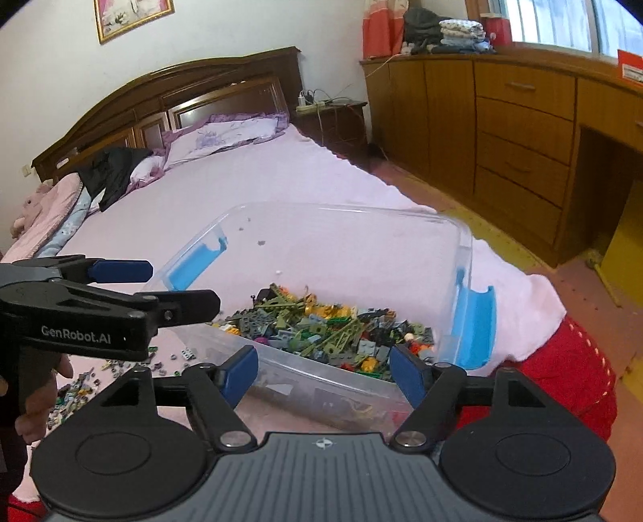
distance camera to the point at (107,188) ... 125.7 centimeters
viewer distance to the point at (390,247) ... 28.4 centimeters
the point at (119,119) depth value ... 145.3 centimeters
